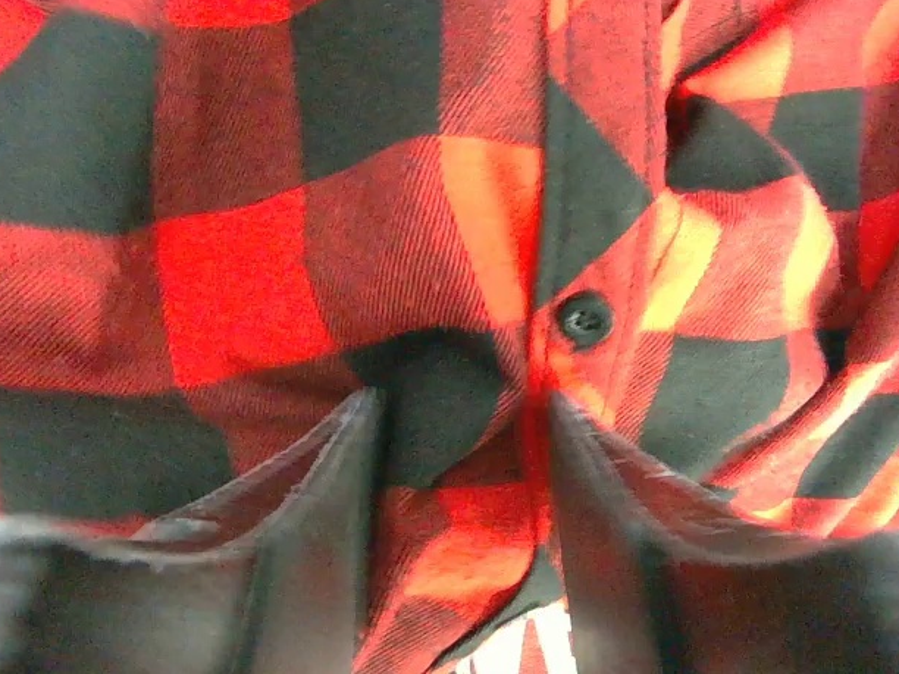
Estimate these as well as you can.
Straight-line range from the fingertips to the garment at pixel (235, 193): 6.8 centimeters.
